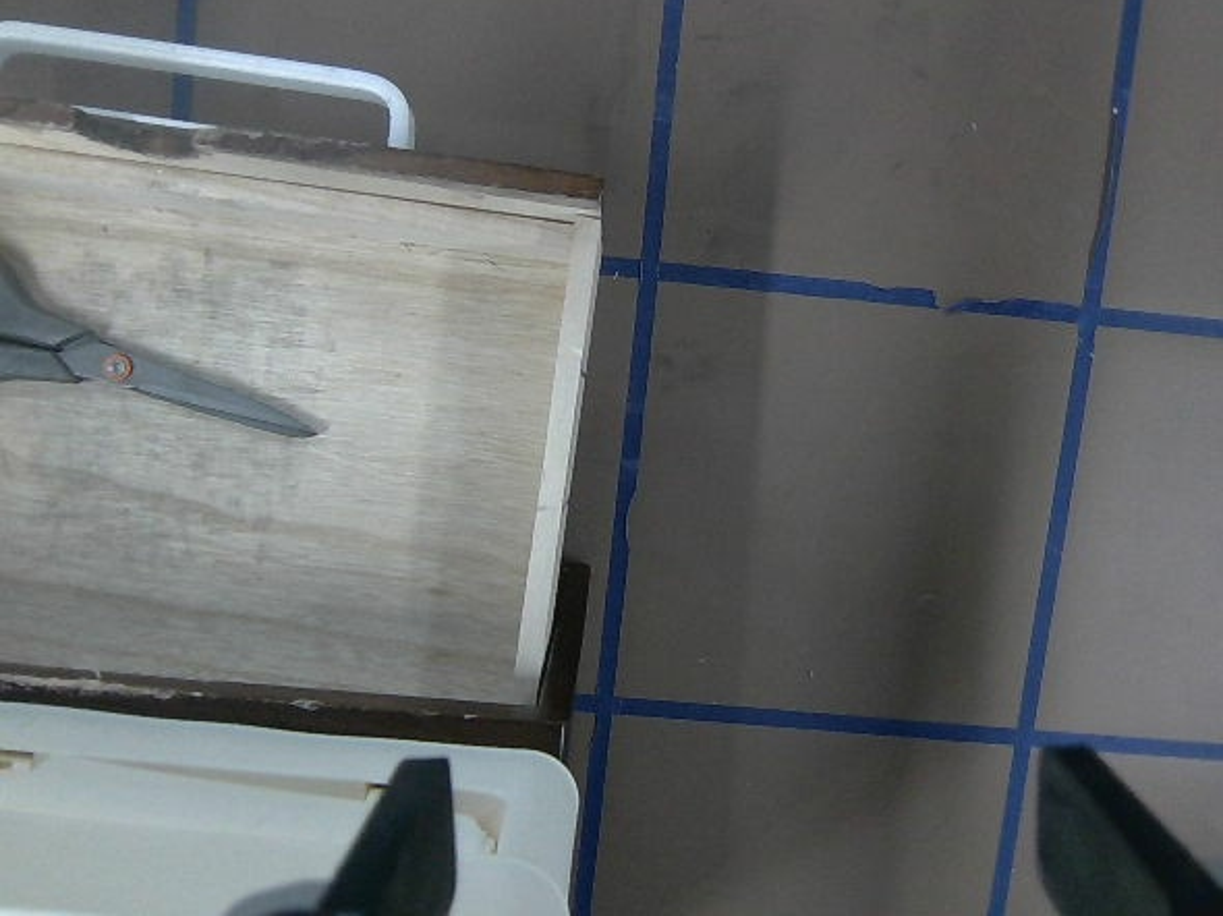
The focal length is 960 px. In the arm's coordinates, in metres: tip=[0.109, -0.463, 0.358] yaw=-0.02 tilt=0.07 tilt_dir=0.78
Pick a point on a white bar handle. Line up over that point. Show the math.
White bar handle: at (21, 36)
Where the gripper would land: (663, 494)
Offset right in the picture: about -0.235 m
Offset up in the picture: about 0.194 m
Picture right, in the arm's axes = (cos(yaw), sin(yaw)) = (cos(-0.02), sin(-0.02)) = (1.000, -0.020)
Picture up, in the arm's axes = (-sin(yaw), cos(yaw)) = (0.020, 1.000)
Move = offset right * picture right + offset up * picture up = -0.235 * (1.000, -0.020) + 0.194 * (0.020, 1.000) = (-0.231, 0.199) m
New position = tip + move = (0.109, -0.463) + (-0.231, 0.199) = (-0.122, -0.264) m
Distance to move = sqrt((-0.231)^2 + 0.199^2) = 0.305 m
Lined up to begin with (within 0.02 m)? 0.305 >= 0.02, so no
